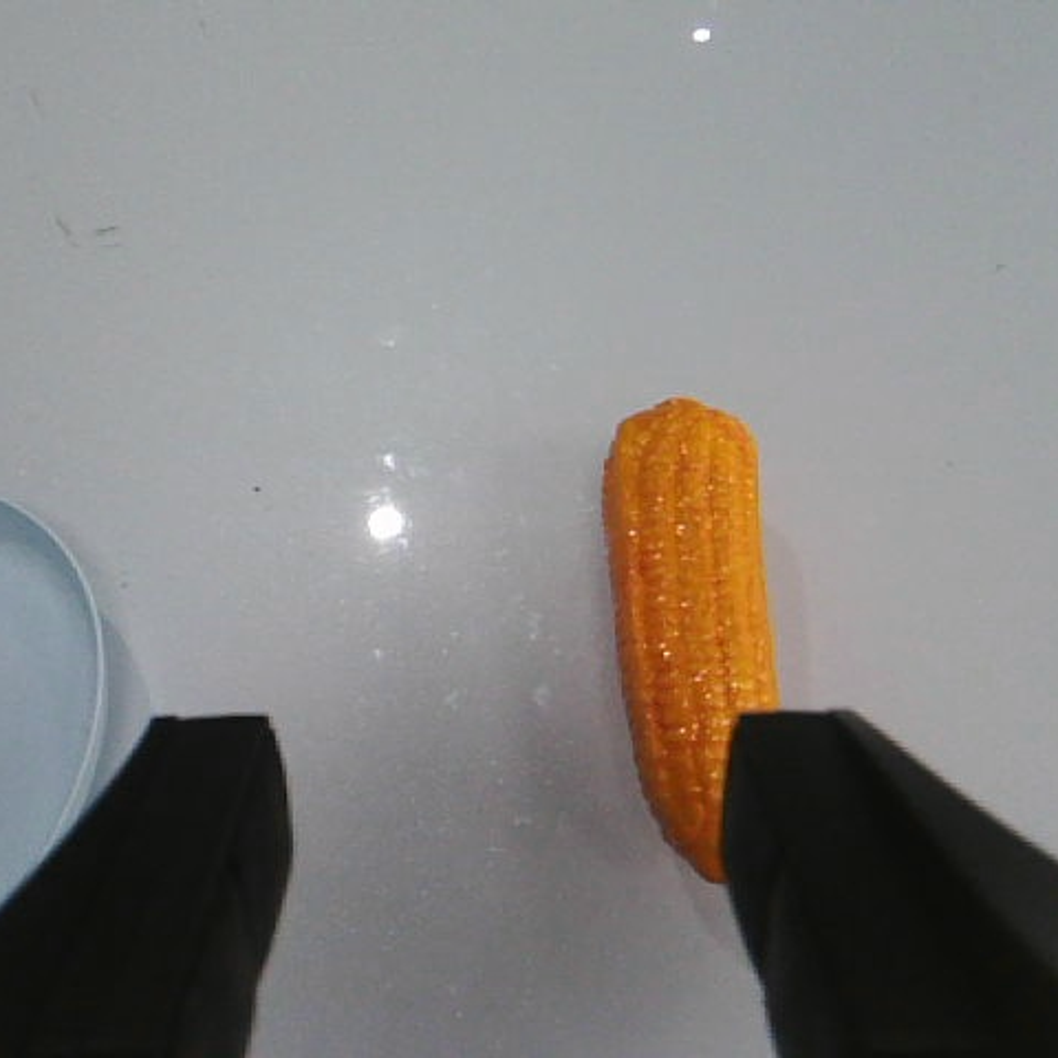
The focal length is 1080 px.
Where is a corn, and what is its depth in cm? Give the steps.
Position in the image: (684, 461)
Edge pixels: (673, 399), (715, 880)
Size in the image = √((715 - 673)² + (880 - 399)²) = 483 px
Real size ≈ 13.5 cm
Distance from the camera = focal length × real size / size in the image = 1080 × 13.5 / 483 = 30.2 cm
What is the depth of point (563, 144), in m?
0.45
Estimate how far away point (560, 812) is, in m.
0.31
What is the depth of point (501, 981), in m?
0.29
